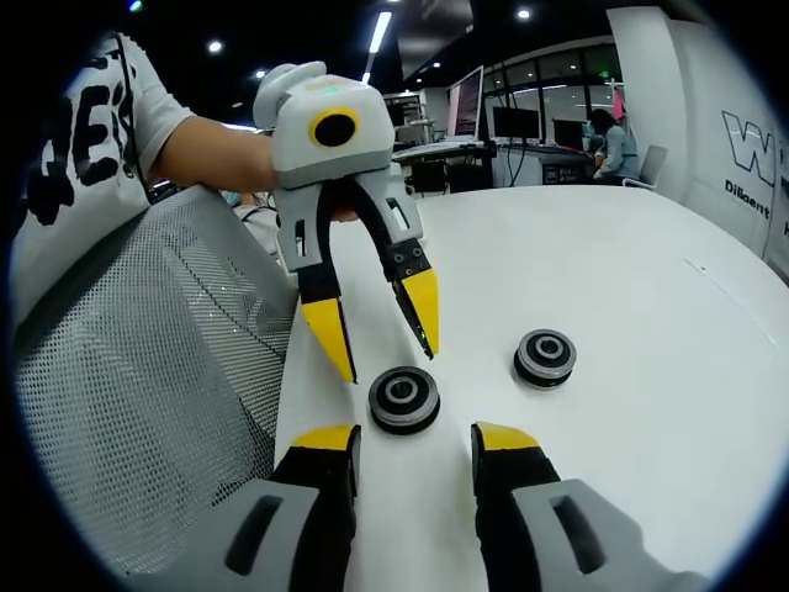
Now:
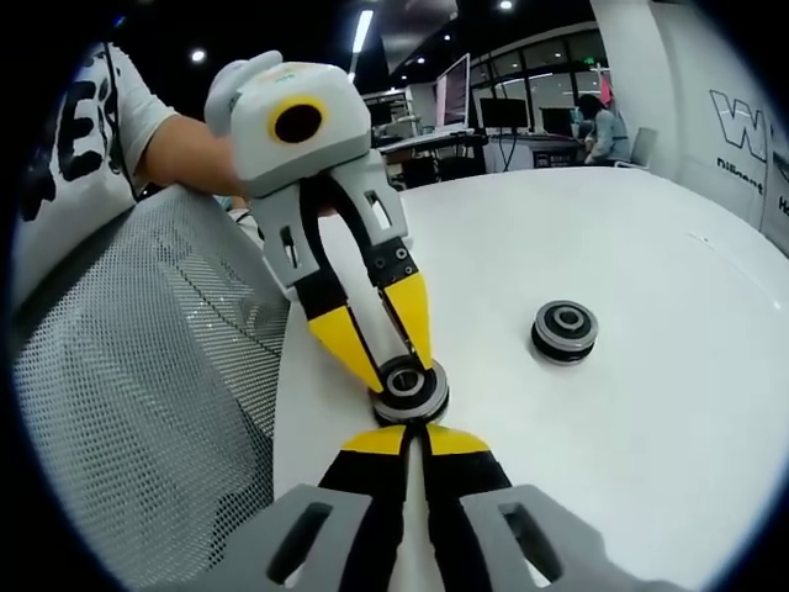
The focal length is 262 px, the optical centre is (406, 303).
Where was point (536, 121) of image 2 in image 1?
[548, 132]
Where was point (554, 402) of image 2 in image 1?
[527, 422]
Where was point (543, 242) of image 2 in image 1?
[538, 266]
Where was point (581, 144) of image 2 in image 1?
[590, 159]
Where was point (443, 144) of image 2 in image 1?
[452, 155]
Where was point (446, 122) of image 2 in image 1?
[457, 132]
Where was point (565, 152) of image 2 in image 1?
[574, 166]
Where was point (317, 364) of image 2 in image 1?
[319, 371]
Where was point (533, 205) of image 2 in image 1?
[534, 225]
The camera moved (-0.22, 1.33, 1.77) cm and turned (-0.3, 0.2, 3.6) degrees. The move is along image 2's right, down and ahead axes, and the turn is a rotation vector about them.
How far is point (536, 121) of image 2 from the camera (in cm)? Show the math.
Same point in image 1: (548, 132)
Lens distortion: too large to triangulate
Depth by eye ≈ 262.8 cm
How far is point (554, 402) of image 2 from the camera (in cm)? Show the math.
Same point in image 1: (527, 422)
Lens distortion: too large to triangulate
Depth by eye ≈ 11.6 cm
